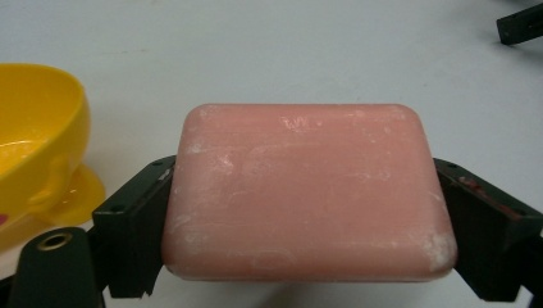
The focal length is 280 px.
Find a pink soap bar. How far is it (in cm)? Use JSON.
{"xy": [307, 202], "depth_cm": 6.9}
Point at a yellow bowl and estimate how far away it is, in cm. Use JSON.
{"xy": [51, 189], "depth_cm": 10.6}
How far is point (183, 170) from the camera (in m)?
0.074
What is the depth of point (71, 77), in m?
0.119
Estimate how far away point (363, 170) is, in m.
0.072
